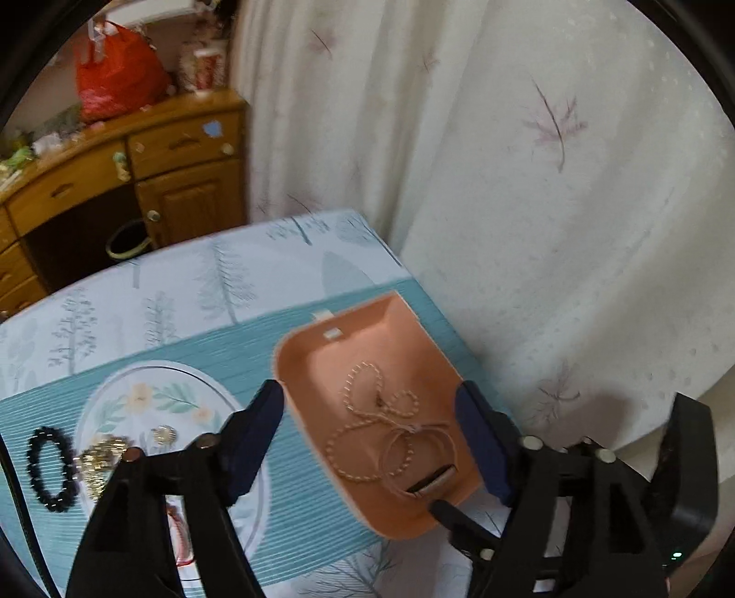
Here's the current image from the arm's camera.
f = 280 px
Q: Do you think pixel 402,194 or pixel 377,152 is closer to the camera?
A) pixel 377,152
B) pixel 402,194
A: A
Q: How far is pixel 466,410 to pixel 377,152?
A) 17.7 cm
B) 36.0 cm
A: B
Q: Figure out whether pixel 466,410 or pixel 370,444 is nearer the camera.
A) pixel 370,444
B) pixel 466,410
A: B
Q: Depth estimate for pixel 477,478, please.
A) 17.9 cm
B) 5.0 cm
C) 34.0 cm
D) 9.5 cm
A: A
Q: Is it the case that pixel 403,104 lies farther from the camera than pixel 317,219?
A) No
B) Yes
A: A
